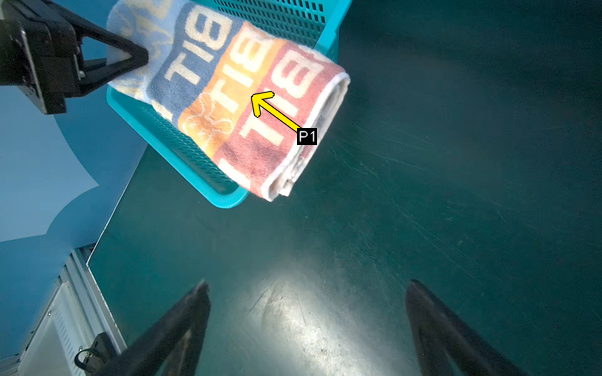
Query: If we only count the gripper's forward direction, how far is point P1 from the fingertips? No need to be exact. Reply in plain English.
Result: Around 7 inches forward.
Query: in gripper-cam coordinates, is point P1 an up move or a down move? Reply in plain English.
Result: It has to go up to point at point P1.
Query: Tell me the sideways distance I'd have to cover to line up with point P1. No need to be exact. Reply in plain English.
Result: Maybe 2 inches to the left.
